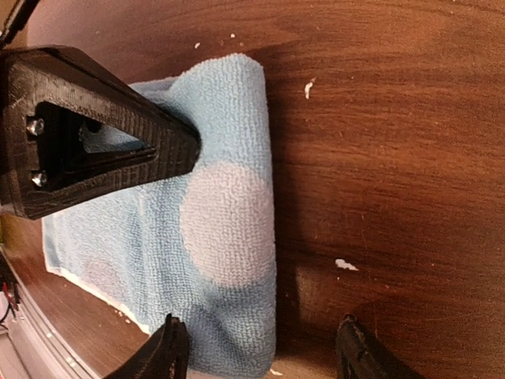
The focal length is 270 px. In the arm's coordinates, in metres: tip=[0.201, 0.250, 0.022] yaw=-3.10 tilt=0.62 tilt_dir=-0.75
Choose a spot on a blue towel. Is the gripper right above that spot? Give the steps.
Blue towel: at (181, 246)
Where the gripper would land: (260, 331)
Offset right in the image: about -0.036 m
Offset up in the image: about 0.031 m
Image right, in the arm's axes = (cos(yaw), sin(yaw)) = (cos(-3.10), sin(-3.10)) = (-0.999, -0.042)
Image up, in the arm's axes = (-sin(yaw), cos(yaw)) = (0.042, -0.999)
Move = offset right * image right + offset up * image up = -0.036 * (-0.999, -0.042) + 0.031 * (0.042, -0.999) = (0.037, -0.029) m
Target = tip + move = (0.201, 0.250) + (0.037, -0.029) = (0.238, 0.221) m
Distance to move = sqrt(0.037^2 + (-0.029)^2) = 0.047 m
Lined up (within 0.02 m)? 0.047 >= 0.02, so no
